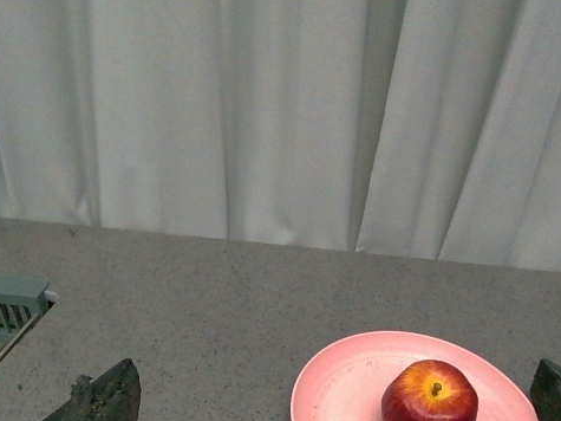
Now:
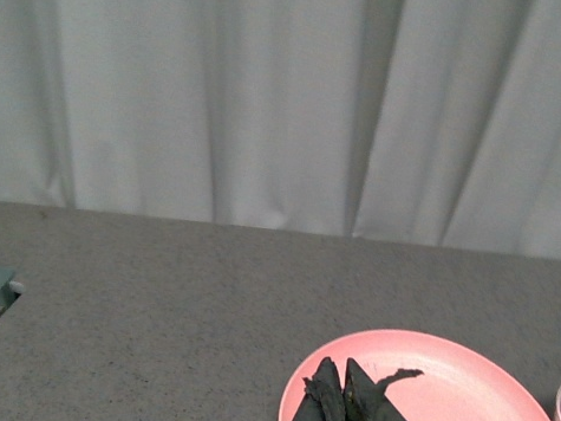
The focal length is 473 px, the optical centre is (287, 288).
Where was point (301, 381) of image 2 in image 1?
[310, 375]
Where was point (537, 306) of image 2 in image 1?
[527, 313]
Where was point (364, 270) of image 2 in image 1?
[366, 280]
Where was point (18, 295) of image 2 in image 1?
[52, 303]
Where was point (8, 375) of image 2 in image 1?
[48, 371]
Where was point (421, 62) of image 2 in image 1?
[414, 93]
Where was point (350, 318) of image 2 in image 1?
[353, 323]
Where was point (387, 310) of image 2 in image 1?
[388, 316]
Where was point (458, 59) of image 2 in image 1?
[448, 90]
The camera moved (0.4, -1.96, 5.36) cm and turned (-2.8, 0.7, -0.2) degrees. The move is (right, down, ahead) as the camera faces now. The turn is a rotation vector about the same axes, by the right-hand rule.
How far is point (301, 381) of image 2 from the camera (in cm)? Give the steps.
In image 1: (310, 375)
Lens distortion: small
Corrected for the turn = (310, 375) rotated by (2.8, -0.7, 0.2) degrees = (304, 351)
Shift in y = 351 - 381 = -30 px
Pixels from centre = 351 - 288 = 63 px
Depth = (focal length · move down - pixels from centre · move ahead) / shift = (473 · (-1.96) - 63 · 5.36) / (-30) = (-927.08 - 337.68) / (-30) = -1264.76 / (-30) = 42.2 cm
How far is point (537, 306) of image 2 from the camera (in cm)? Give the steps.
In image 1: (527, 313)
Lens distortion: small
Corrected for the turn = (527, 313) rotated by (2.8, -0.7, 0.2) degrees = (519, 291)
Shift in x = 519 - 537 = -18 px
Pixels from centre = 519 - 287 = 232 px
Depth = (focal length · move right - pixels from centre · move ahead) / shift = (473 · 0.4 - 232 · 5.36) / (-18) = (189.2 - 1243.52) / (-18) = -1054.32 / (-18) = 58.6 cm
